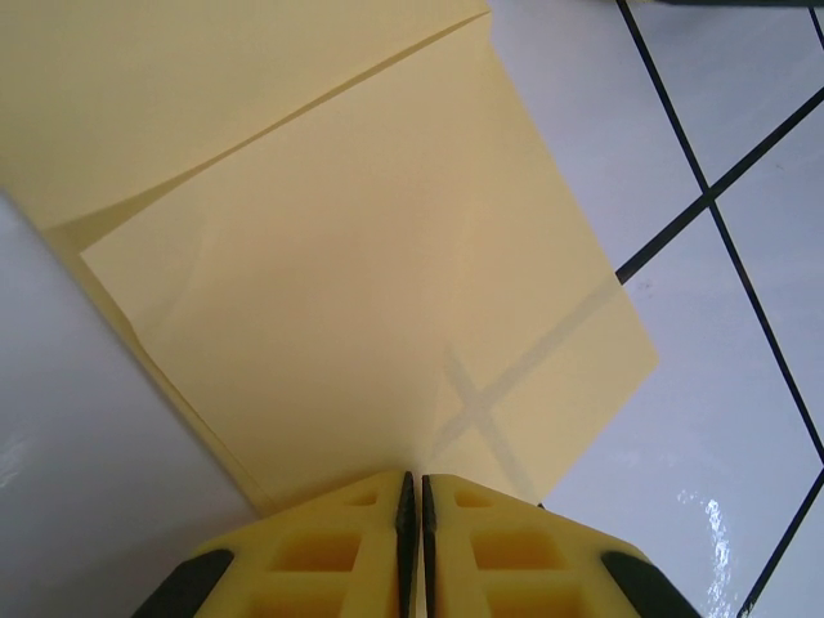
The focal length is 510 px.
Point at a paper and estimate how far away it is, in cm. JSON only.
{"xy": [365, 286], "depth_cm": 9.4}
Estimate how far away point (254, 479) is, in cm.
8.3
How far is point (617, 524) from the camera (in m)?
0.121
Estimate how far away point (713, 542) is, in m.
0.137
